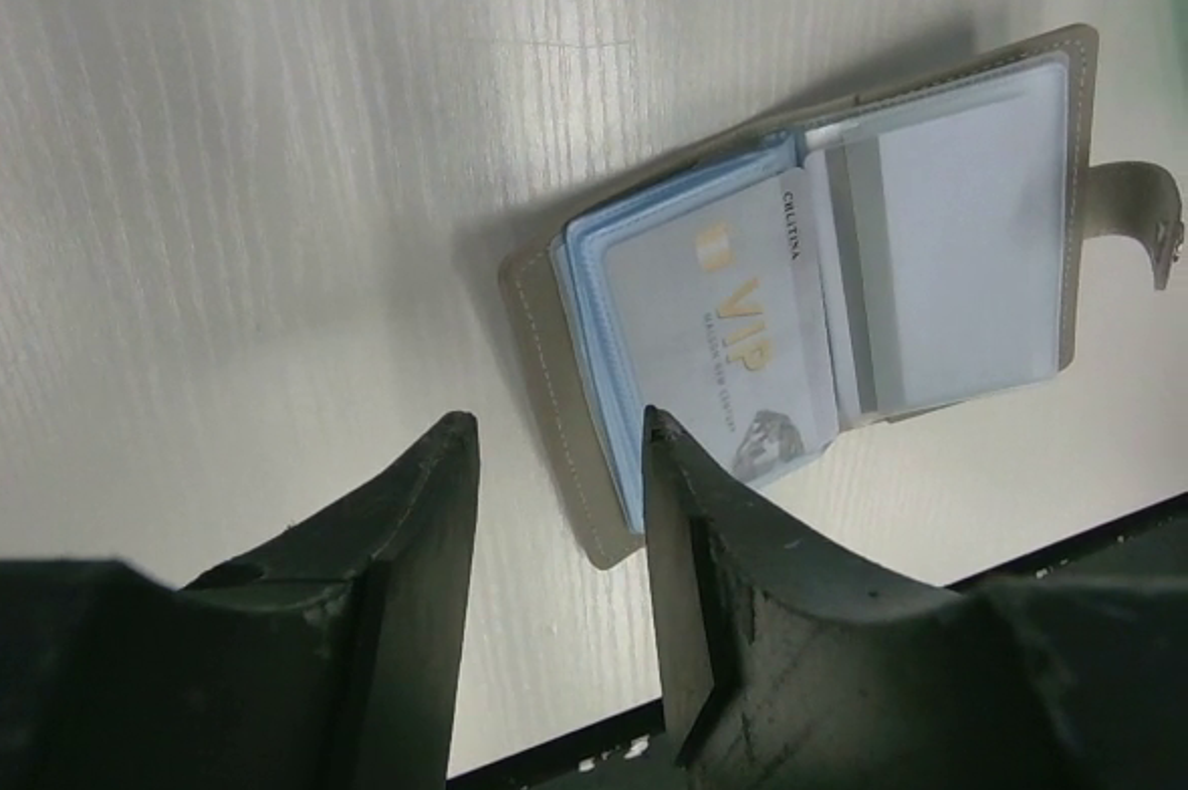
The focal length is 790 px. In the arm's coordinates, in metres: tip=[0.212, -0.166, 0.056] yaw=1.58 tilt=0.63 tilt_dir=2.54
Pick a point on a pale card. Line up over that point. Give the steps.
Pale card: pixel (727, 329)
Where the gripper would land: (486, 347)
Error right in the picture ≈ 0.060 m
Error up in the picture ≈ -0.001 m
Picture right, in the arm's axes = (cos(yaw), sin(yaw)) = (cos(1.58), sin(1.58)) = (-0.009, 1.000)
Picture up, in the arm's axes = (-sin(yaw), cos(yaw)) = (-1.000, -0.009)
Move = error right × picture right + error up × picture up = 0.060 × (-0.009, 1.000) + (-0.001) × (-1.000, -0.009) = (0.000, 0.060) m
New position = tip + move = (0.212, -0.166) + (0.000, 0.060) = (0.212, -0.106) m
Length of the move = √(0.000² + 0.060²) = 0.060 m
Lined up already (within 0.02 m)? 0.060 ≥ 0.02, so no
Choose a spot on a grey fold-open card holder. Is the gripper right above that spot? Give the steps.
Grey fold-open card holder: pixel (846, 279)
Where the gripper would land: (486, 347)
Error right in the picture ≈ 0.094 m
Error up in the picture ≈ 0.009 m
Picture right, in the arm's axes = (cos(yaw), sin(yaw)) = (cos(1.58), sin(1.58)) = (-0.009, 1.000)
Picture up, in the arm's axes = (-sin(yaw), cos(yaw)) = (-1.000, -0.009)
Move = error right × picture right + error up × picture up = 0.094 × (-0.009, 1.000) + 0.009 × (-1.000, -0.009) = (-0.010, 0.094) m
New position = tip + move = (0.212, -0.166) + (-0.010, 0.094) = (0.202, -0.072) m
Length of the move = √((-0.010)² + 0.094²) = 0.095 m
Lined up (within 0.02 m)? 0.095 ≥ 0.02, so no
